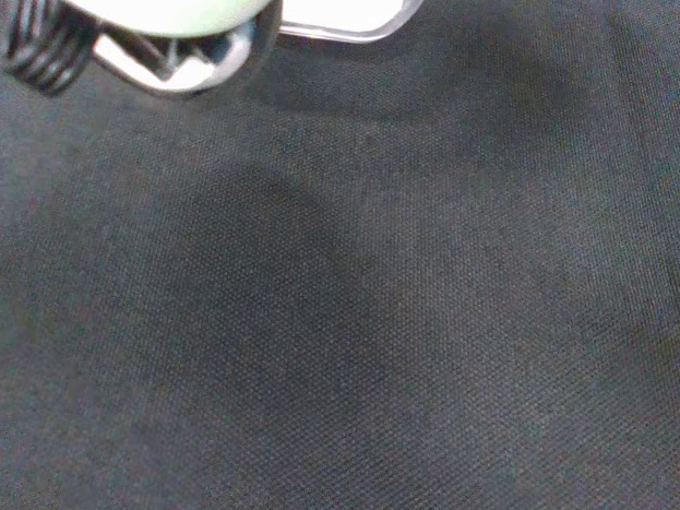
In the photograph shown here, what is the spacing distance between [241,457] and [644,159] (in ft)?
0.341

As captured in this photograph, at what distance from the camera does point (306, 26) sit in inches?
6.30

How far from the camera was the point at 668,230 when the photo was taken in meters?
0.136

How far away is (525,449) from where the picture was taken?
112 millimetres

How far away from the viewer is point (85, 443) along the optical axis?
11.0cm

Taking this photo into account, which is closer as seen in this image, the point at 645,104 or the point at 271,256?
the point at 271,256

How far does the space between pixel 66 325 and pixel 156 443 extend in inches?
1.10

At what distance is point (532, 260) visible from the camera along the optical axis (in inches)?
5.12

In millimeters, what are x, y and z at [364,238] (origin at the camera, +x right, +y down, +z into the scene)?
(5, -3, 131)

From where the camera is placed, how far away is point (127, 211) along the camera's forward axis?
0.434ft

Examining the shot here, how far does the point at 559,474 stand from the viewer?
0.110 meters

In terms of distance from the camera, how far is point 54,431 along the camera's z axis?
110mm

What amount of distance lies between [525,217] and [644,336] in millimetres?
31

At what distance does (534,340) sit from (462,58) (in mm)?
73

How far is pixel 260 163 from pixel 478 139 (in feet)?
0.156

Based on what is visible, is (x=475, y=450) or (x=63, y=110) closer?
(x=475, y=450)

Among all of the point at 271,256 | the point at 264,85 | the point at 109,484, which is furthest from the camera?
the point at 264,85

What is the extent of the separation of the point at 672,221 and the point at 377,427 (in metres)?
0.076

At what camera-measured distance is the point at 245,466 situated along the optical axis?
0.356ft

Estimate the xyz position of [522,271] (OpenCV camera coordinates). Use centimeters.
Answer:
(3.5, 0.3, 12.9)

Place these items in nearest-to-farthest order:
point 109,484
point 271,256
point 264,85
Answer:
point 109,484
point 271,256
point 264,85

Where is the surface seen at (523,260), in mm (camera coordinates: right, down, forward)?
(36, 1, 130)

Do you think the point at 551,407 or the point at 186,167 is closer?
the point at 551,407
